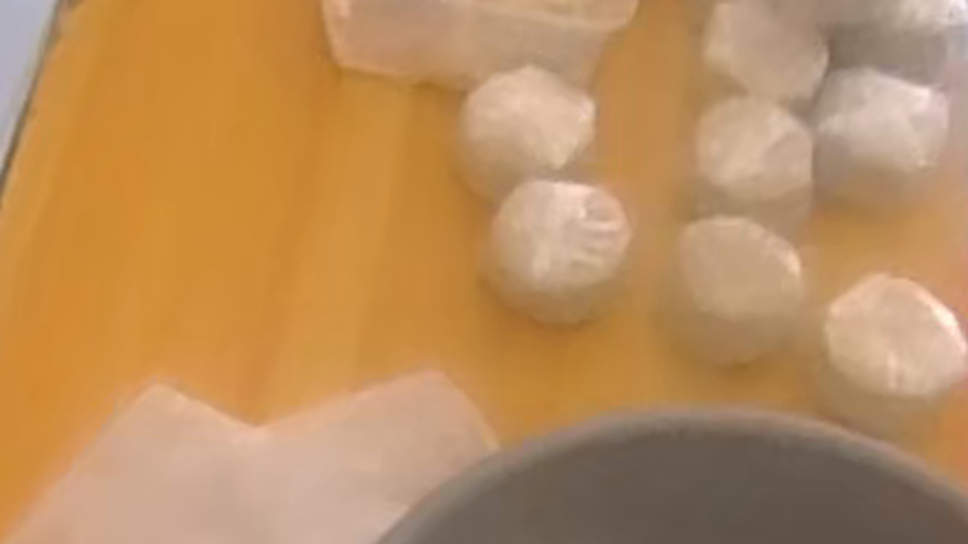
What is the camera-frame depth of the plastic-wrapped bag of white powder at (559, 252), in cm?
90.8
